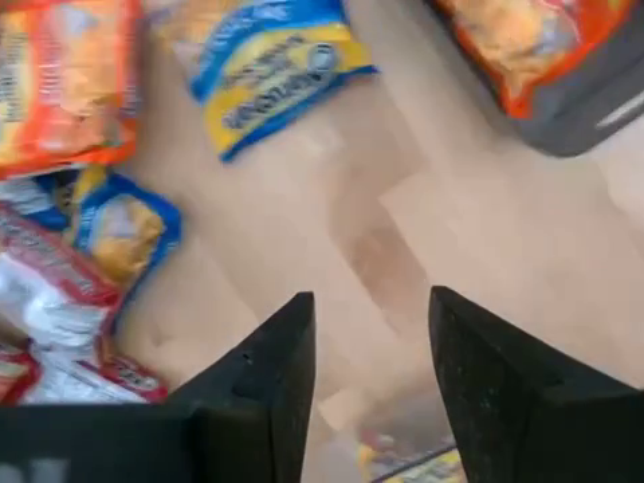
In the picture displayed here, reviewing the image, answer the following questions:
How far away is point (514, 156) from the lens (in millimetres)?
309

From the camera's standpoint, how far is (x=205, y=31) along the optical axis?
286mm

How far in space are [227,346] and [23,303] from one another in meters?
0.157

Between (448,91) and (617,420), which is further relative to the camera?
(448,91)

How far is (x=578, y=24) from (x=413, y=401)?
293 millimetres

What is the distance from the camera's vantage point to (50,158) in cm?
30.0

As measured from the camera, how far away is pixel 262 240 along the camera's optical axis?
1.156 ft

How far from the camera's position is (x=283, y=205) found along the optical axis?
1.127ft

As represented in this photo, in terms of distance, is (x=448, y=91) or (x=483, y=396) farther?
(x=448, y=91)

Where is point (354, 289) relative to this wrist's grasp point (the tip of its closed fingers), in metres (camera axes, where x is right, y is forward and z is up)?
(0.014, 0.241, -0.020)

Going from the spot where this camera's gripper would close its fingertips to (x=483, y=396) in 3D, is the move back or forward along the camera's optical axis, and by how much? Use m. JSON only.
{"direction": "back", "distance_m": 0.034}

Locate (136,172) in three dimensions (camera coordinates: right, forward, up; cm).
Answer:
(-15.1, 35.5, 5.6)

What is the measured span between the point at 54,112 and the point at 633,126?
398 millimetres

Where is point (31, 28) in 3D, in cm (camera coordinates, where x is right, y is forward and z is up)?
(-19.9, 29.7, 14.5)

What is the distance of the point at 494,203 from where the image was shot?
12.52 inches

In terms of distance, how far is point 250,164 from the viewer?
0.340m

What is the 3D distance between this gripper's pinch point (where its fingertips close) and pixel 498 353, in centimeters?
4.2

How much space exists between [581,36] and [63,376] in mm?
467

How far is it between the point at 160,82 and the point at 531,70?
0.868ft

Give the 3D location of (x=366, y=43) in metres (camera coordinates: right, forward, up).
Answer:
(0.032, 0.307, 0.140)

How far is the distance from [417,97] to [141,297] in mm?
282

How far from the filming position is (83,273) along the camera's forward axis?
32.0 cm

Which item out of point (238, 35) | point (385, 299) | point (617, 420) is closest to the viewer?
point (617, 420)

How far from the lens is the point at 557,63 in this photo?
0.263 m

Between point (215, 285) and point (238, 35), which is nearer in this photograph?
point (238, 35)

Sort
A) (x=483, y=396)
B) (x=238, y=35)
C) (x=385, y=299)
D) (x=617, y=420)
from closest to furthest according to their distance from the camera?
(x=617, y=420) → (x=483, y=396) → (x=238, y=35) → (x=385, y=299)

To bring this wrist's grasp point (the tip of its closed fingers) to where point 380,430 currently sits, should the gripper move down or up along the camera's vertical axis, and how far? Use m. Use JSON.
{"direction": "down", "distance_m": 0.139}
